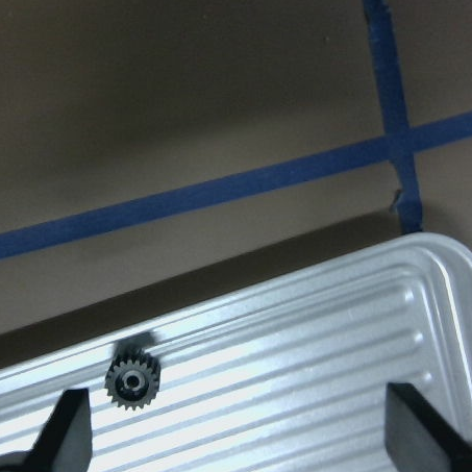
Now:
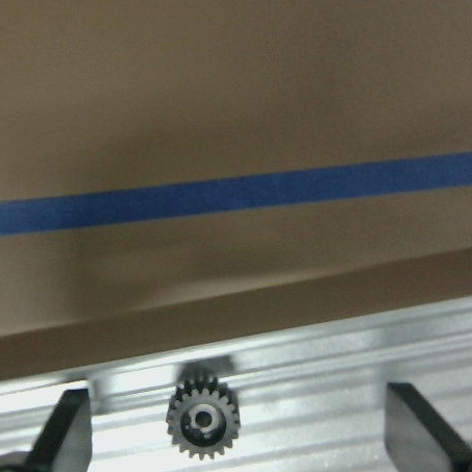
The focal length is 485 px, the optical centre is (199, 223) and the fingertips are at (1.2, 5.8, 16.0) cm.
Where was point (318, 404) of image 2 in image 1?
[217, 359]
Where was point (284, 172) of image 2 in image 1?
[167, 191]
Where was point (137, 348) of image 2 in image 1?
[79, 336]
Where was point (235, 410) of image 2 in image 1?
[153, 371]
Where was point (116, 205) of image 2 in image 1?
[44, 234]
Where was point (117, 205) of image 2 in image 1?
[45, 234]
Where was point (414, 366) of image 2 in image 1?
[285, 320]
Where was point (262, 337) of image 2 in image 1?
[168, 315]
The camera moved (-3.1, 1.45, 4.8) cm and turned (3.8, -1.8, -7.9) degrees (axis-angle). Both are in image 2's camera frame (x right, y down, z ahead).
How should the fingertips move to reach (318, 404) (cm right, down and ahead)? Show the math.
In image 1: (217, 359)
Lens distortion: small
Without the rotation = (217, 359) rotated by (-3.8, 1.8, 7.9) degrees = (211, 397)
Disparity in x = 211 - 318 = -107 px
Pixels from centre = 211 - 199 = 12 px
Depth = (focal length × move right - pixels from centre × move ahead) / disparity = (485 × (-3.1) - 12 × 4.8) / (-107) = (-1503.5 - 57.6) / (-107) = -1561.1 / (-107) = 14.6 cm
Right of the camera = (x - centre x) × depth / focal length = (318 - 199) × 14.6 / 485 = 3.6 cm
Down from the camera = (y - centre y) × depth / focal length = (404 - 223) × 14.6 / 485 = 5.4 cm
From the fingertips = (right, down, depth) - fingertips = (3.6, 5.4, 14.6) - (1.2, 5.8, 16.0) = (2.4, -0.4, -1.4) cm
Between the fingers? maybe
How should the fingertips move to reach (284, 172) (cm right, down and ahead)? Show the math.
In image 1: (167, 191)
Lens distortion: small
Without the rotation = (167, 191) rotated by (-3.8, 1.8, 7.9) degrees = (185, 220)
Disparity in x = 185 - 284 = -99 px
Pixels from centre = 185 - 199 = -14 px
Depth = (focal length × move right - pixels from centre × move ahead) / disparity = (485 × (-3.1) - (-14) × 4.8) / (-99) = (-1503.5 - (-67.2)) / (-99) = -1436.3 / (-99) = 14.5 cm
Right of the camera = (x - centre x) × depth / focal length = (284 - 199) × 14.5 / 485 = 2.5 cm
Down from the camera = (y - centre y) × depth / focal length = (172 - 223) × 14.5 / 485 = -1.5 cm
From the fingertips = (right, down, depth) - fingertips = (2.5, -1.5, 14.5) - (1.2, 5.8, 16.0) = (1.3, -7.3, -1.5) cm
Between the fingers? no
